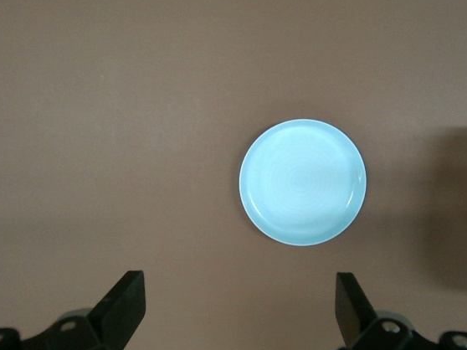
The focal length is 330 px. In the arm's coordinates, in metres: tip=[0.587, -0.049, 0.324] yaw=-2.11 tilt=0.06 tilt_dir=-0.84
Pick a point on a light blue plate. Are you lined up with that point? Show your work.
Light blue plate: pixel (303, 172)
Where the gripper would land: (250, 202)
Error right in the picture ≈ 0.080 m
Error up in the picture ≈ 0.043 m
Picture right, in the arm's axes = (cos(yaw), sin(yaw)) = (cos(-2.11), sin(-2.11)) = (-0.513, -0.858)
Picture up, in the arm's axes = (-sin(yaw), cos(yaw)) = (0.858, -0.513)
Move = error right × picture right + error up × picture up = 0.080 × (-0.513, -0.858) + 0.043 × (0.858, -0.513) = (-0.004, -0.091) m
New position = tip + move = (0.587, -0.049) + (-0.004, -0.091) = (0.583, -0.140) m
Distance to move = √((-0.004)² + (-0.091)²) = 0.091 m
Lined up (within 0.02 m)? 0.091 ≥ 0.02, so no
